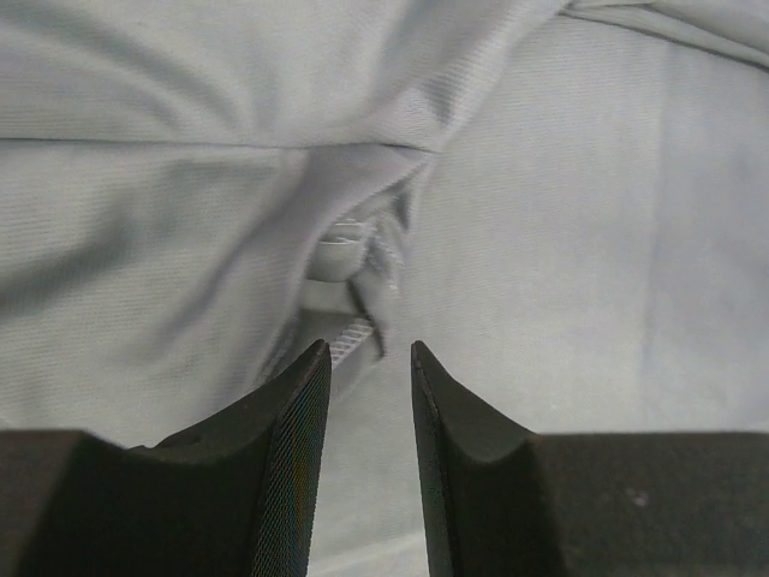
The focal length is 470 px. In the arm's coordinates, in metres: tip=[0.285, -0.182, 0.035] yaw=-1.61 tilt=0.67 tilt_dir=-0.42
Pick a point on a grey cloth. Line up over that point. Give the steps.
Grey cloth: pixel (522, 186)
Going straight down, the gripper lands at: (353, 331)
Offset right in the image ≈ 0.063 m
Offset up in the image ≈ 0.050 m
Image right, in the arm's axes = (cos(yaw), sin(yaw)) = (cos(-1.61), sin(-1.61)) = (-0.039, -0.999)
Image up, in the arm's axes = (-sin(yaw), cos(yaw)) = (0.999, -0.039)
Move = offset right × image right + offset up × image up = 0.063 × (-0.039, -0.999) + 0.050 × (0.999, -0.039) = (0.047, -0.065) m
Target = tip + move = (0.285, -0.182) + (0.047, -0.065) = (0.332, -0.247) m
Length of the move = √(0.047² + (-0.065)²) = 0.080 m
Lined up before moving (within 0.02 m)? 0.080 ≥ 0.02, so no
